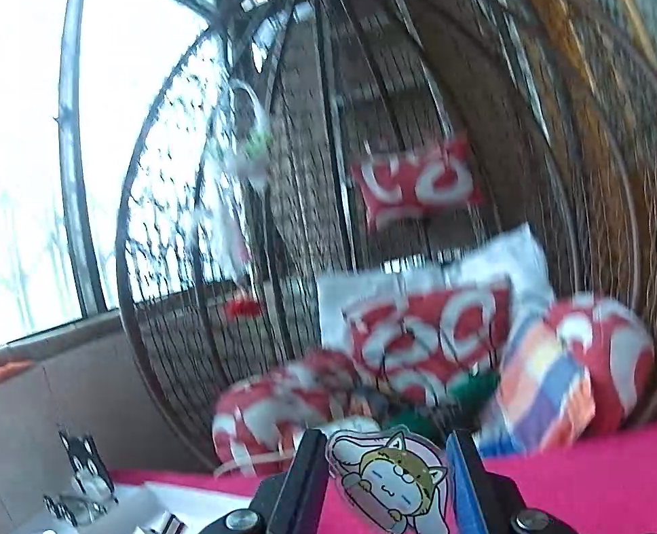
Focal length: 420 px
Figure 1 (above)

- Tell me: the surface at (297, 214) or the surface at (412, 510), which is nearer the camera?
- The surface at (412, 510).
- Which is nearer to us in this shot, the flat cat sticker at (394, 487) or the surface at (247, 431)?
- The flat cat sticker at (394, 487).
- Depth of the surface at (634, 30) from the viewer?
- Approx. 54.3 cm.
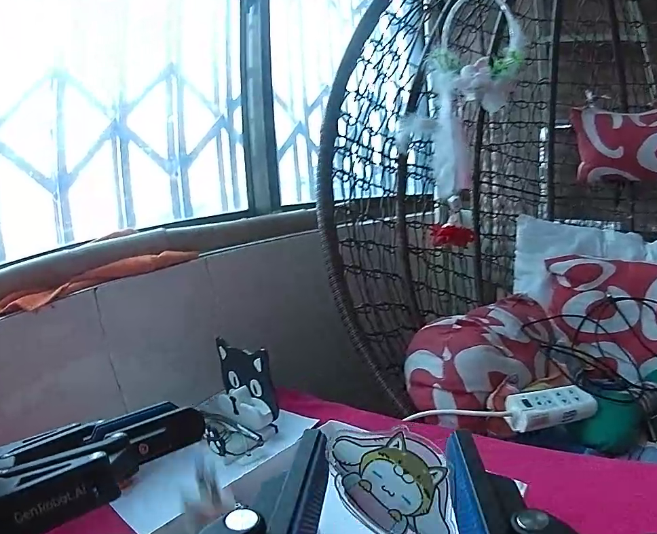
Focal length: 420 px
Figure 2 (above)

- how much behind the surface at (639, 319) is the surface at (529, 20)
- Approx. 9.4 cm.
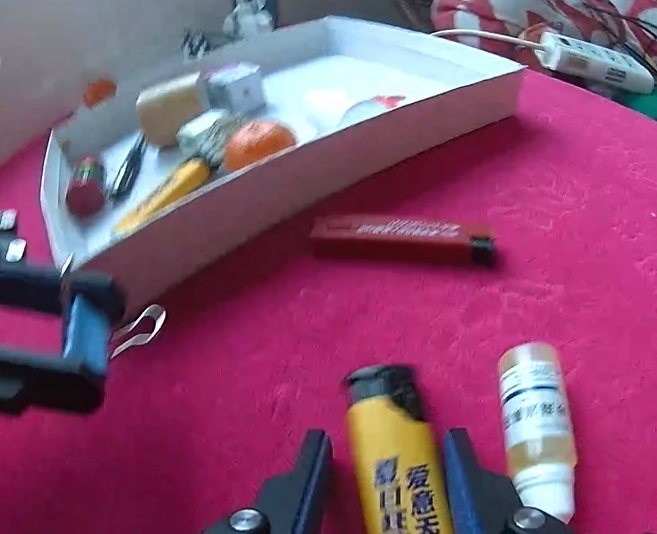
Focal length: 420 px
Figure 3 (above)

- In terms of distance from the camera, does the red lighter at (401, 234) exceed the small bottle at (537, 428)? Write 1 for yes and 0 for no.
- 1
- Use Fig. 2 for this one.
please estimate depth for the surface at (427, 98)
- Approx. 65.5 cm.
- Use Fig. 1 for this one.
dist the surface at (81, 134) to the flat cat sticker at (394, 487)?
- Approx. 100.8 cm.
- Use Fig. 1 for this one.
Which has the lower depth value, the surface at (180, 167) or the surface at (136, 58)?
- The surface at (180, 167).
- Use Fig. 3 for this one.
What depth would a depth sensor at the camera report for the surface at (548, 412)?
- Approx. 8.8 cm.
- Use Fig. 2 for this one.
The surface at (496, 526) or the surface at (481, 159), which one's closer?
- The surface at (496, 526).
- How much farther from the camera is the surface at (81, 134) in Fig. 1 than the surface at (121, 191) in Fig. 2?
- 17.1 cm.
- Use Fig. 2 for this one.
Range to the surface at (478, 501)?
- Approx. 7.1 cm.
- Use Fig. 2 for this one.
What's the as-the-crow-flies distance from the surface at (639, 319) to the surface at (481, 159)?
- Approx. 45.2 cm.
